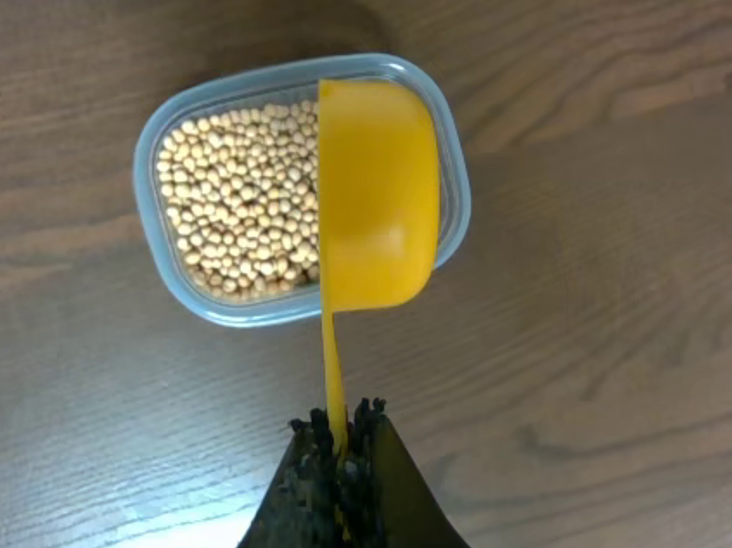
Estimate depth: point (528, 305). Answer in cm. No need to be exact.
Approximately 38 cm.
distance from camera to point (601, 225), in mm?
399 mm from the camera.
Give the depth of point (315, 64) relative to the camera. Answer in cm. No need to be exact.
27 cm, roughly.
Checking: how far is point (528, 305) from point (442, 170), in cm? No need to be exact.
Close to 14 cm.
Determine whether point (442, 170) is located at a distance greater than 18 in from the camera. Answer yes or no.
No
